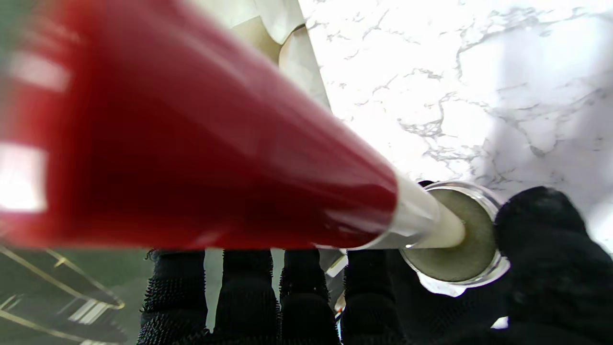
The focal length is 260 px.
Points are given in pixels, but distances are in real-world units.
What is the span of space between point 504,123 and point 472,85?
0.050m

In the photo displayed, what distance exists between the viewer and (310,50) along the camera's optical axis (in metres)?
0.584

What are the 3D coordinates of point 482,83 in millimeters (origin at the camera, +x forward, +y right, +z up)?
(259, 182, 93)

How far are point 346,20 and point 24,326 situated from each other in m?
0.782

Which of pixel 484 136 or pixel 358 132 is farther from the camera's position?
pixel 358 132

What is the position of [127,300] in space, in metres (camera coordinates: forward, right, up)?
(0.627, -0.417, -0.300)

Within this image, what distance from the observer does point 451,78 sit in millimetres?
283

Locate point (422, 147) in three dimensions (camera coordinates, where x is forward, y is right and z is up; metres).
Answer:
(0.382, 0.179, 0.042)

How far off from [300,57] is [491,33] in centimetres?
42.1

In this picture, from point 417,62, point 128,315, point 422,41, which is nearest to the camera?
point 422,41

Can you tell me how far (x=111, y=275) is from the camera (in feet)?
1.907

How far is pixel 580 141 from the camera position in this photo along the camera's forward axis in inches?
8.65

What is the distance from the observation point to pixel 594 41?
0.585 ft

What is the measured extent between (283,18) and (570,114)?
19.27 inches

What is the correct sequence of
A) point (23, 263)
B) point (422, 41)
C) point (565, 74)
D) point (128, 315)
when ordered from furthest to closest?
point (128, 315) → point (23, 263) → point (422, 41) → point (565, 74)

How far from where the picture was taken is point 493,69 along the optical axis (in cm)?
24.4

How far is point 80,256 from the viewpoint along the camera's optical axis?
1.720ft

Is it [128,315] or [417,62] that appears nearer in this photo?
[417,62]

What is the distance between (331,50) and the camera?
42.0 centimetres

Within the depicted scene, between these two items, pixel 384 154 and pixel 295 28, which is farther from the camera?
pixel 295 28

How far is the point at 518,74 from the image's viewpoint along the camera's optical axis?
0.754 ft

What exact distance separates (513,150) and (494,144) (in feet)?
0.060

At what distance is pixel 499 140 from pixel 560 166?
0.183ft
